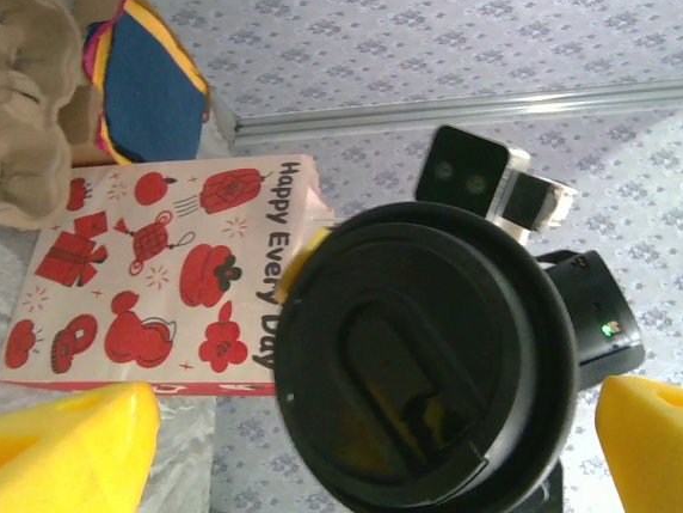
- Which side would I find the pulp tray at 20,118 on relative to my fingers, left or right? Use a full sentence.
- The side of the gripper that the pulp tray at 20,118 is on is the left.
- Looking at the gripper, is the red-printed bag at 157,280 off to its left or its right? Use a full sentence.
- To center on the red-printed bag at 157,280, the arm must translate left.
- How deep is the pulp tray at 20,118 relative to the fingertips, in the gripper's pointing direction? Use a full sentence.
- The remaining forward travel before the fingers are even with the pulp tray at 20,118 is 31.2 cm.
- How far ahead of the fingertips is the red-printed bag at 157,280, measured along the gripper's pointing direction? Use a full sentence.
- Moving straight along its axis, the tool tip reaches the level of the red-printed bag at 157,280 after 27.3 cm.
